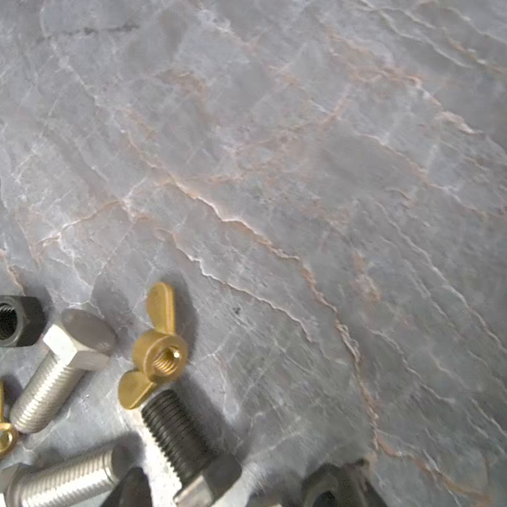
(1) If the gripper swept sideways toward the black nut at (14, 319), which of its sides, left or right, would the gripper reach first, as seen from the camera?
Solution: right
(2) Which way should the black nut at (14, 319) slide to reach the nearer side edge of the photo, left or right?
Solution: left
